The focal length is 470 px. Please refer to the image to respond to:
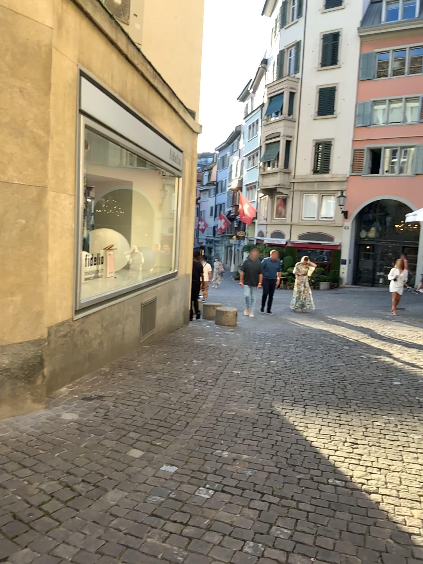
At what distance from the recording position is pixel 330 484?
2.99 m

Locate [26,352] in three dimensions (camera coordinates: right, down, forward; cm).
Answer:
(-142, 59, 363)

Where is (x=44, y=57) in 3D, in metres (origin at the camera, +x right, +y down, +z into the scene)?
(-1.26, -1.65, 3.56)

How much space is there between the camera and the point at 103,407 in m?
4.06

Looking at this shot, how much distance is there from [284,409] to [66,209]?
2.75m

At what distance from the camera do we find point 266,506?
2.66 m

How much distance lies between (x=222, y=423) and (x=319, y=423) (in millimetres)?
867

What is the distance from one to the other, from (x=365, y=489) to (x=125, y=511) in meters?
1.50

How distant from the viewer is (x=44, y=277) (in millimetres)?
3812

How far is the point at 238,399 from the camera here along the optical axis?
4703 millimetres

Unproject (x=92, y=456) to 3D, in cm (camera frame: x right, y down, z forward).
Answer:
(-78, 119, 311)

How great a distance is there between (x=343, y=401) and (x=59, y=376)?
2.81 metres

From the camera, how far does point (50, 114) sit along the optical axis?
3709 mm

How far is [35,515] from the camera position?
2375 mm

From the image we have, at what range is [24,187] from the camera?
11.4 ft

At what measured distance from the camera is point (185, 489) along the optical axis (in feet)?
9.18

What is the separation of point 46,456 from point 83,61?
354cm

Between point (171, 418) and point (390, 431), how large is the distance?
6.08 feet
